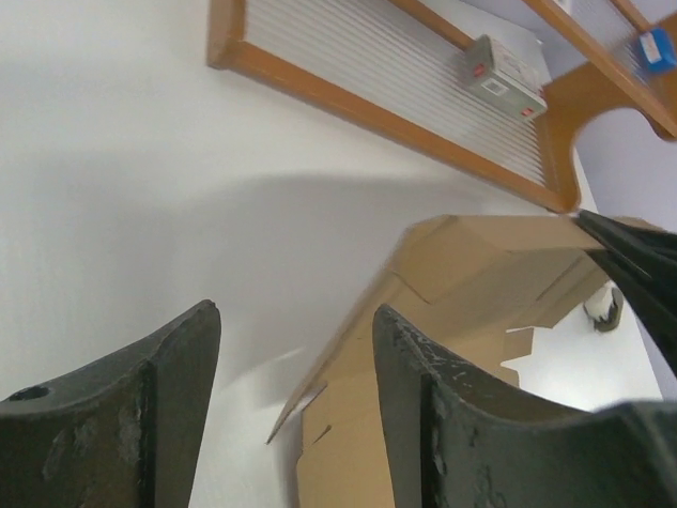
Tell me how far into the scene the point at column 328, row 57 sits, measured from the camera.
The point at column 328, row 57 sits about 39.3 cm away.
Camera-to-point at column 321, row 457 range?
Estimated at 28.7 cm.
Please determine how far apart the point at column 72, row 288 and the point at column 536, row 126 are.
It's about 59.0 cm.
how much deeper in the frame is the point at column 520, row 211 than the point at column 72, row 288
Approximately 32.6 cm.
